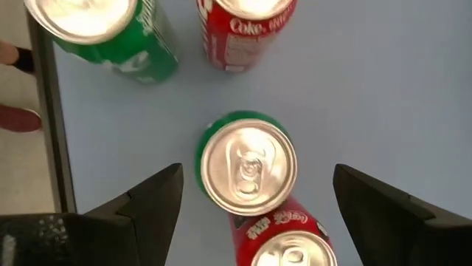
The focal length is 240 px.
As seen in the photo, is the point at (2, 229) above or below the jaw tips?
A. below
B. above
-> A.
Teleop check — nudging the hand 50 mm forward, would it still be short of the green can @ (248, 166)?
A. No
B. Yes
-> A.
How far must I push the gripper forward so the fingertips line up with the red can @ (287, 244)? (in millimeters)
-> 12 mm.
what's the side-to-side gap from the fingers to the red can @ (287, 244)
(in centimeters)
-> Right: 1.7 cm.
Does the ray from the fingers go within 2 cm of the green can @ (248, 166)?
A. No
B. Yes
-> B.
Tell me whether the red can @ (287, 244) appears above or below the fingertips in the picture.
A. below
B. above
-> A.
